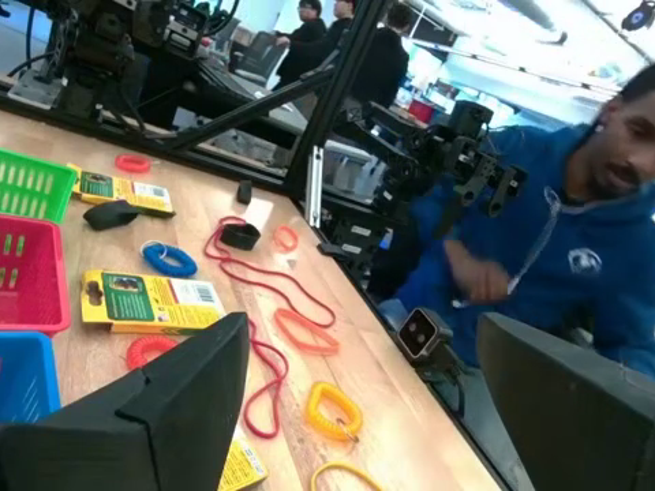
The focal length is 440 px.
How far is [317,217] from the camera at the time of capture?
725 millimetres

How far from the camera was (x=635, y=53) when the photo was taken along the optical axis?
10.607 feet

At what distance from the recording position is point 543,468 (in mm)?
82

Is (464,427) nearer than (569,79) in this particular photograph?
Yes

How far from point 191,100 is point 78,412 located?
101.6 centimetres

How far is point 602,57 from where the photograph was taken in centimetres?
330.9

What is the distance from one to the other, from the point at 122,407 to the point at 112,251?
14.70 inches

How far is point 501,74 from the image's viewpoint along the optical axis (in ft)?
11.344

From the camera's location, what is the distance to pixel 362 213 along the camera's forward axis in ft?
2.972

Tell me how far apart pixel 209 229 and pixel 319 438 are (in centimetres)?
29.3

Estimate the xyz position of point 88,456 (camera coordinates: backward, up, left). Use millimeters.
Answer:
(-46, -22, 25)

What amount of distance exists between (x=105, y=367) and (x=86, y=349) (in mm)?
19

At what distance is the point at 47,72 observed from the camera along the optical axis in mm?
642

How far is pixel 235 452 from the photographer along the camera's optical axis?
0.872 ft

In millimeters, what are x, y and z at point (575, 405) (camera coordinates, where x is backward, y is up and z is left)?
(-72, -27, -41)

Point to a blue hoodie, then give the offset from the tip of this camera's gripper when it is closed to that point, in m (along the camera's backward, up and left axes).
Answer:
[568,233], offset (-0.524, 0.037, -0.336)

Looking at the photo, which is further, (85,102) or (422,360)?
(85,102)

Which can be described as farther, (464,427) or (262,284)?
(262,284)
